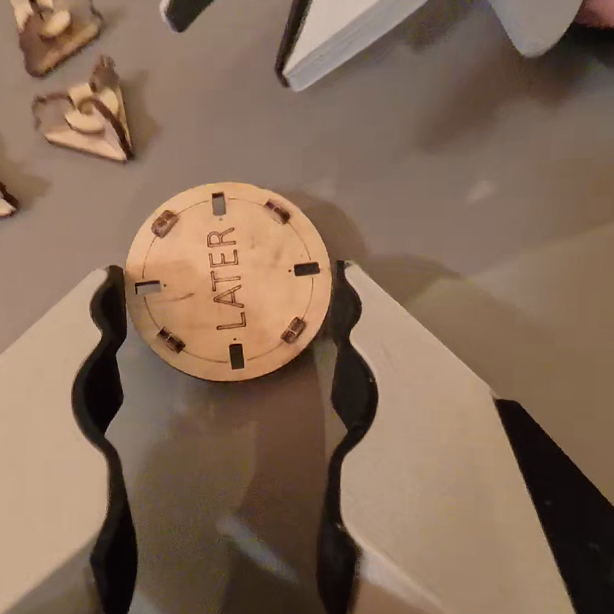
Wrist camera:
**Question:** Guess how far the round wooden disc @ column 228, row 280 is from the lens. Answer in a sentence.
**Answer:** The depth of the round wooden disc @ column 228, row 280 is 5.8 in.

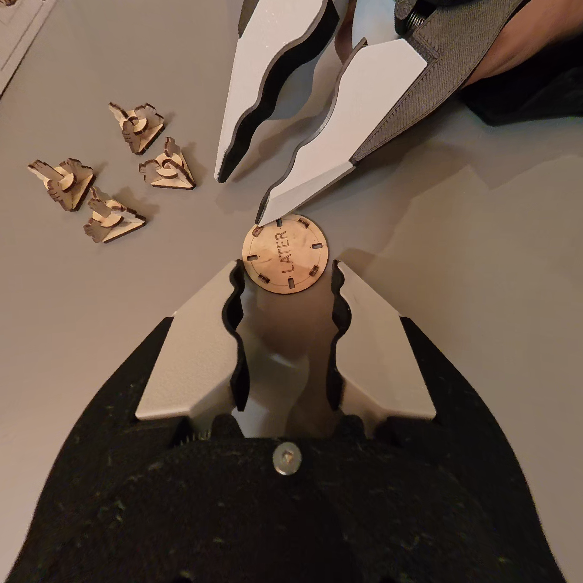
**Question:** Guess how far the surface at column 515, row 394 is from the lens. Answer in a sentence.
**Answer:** The depth of the surface at column 515, row 394 is 5.4 in.

